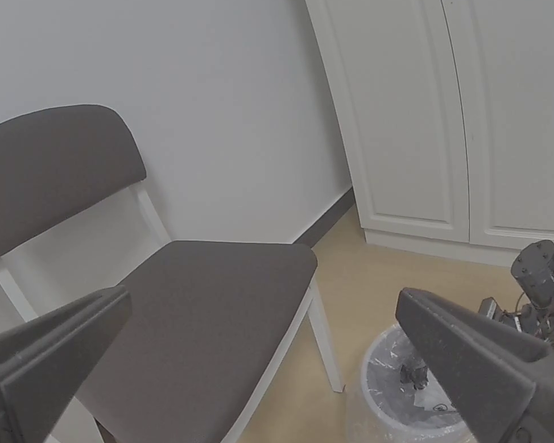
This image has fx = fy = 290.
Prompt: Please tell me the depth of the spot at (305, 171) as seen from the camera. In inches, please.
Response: 46.9

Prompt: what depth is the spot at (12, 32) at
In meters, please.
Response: 0.403

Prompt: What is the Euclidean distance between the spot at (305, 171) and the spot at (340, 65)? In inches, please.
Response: 18.9

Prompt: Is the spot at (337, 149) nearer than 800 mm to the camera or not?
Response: no

